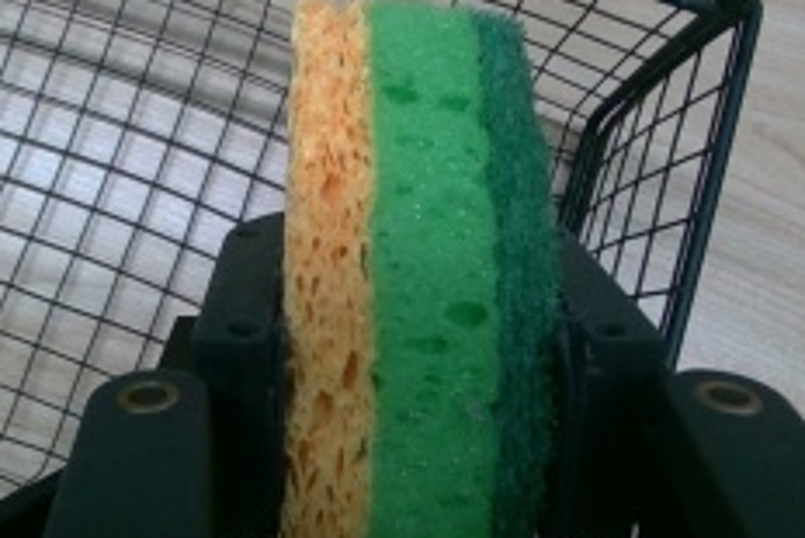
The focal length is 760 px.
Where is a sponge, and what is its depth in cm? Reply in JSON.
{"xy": [421, 331], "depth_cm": 7.4}
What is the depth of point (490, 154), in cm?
8.0
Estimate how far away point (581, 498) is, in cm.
7.9
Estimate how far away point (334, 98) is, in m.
0.08
